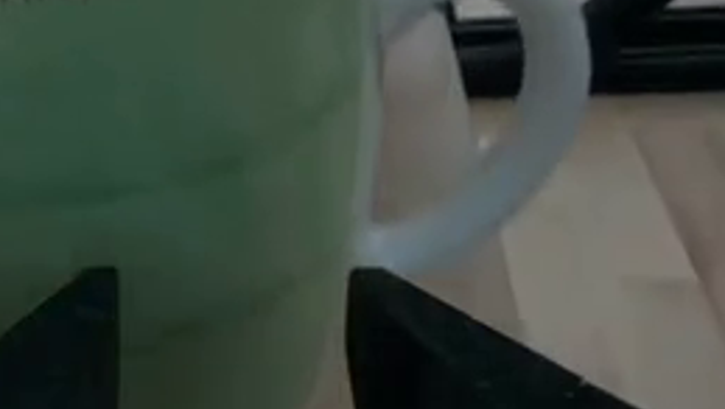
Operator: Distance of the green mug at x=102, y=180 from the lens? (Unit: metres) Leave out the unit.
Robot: 0.108
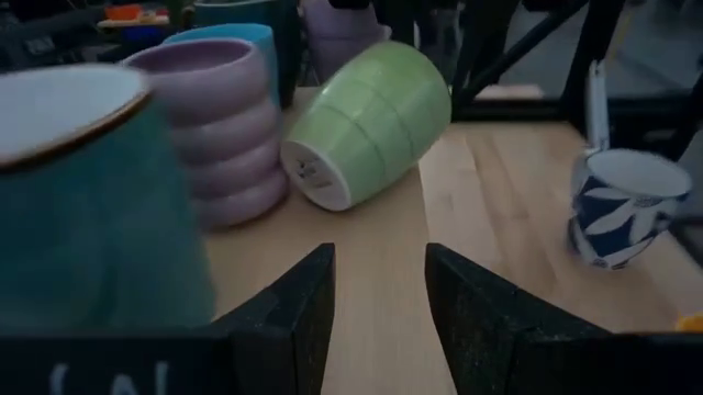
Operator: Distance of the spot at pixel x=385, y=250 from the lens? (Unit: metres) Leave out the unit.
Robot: 0.218
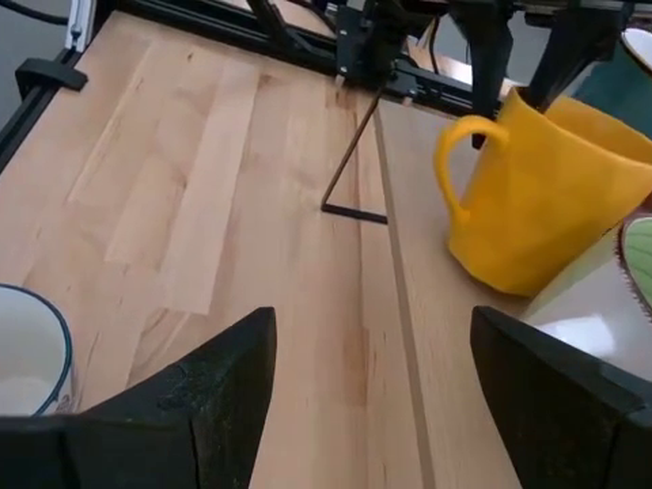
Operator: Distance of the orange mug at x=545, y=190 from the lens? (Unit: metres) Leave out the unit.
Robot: 0.218
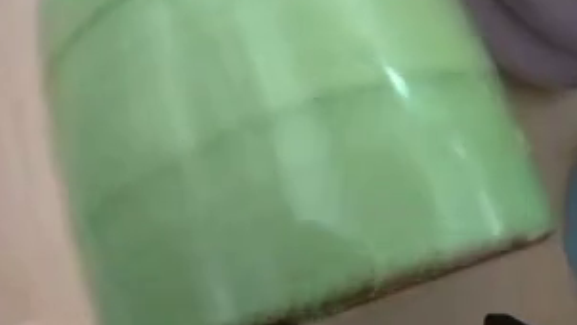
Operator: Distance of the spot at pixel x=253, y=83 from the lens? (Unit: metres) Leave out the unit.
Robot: 0.089
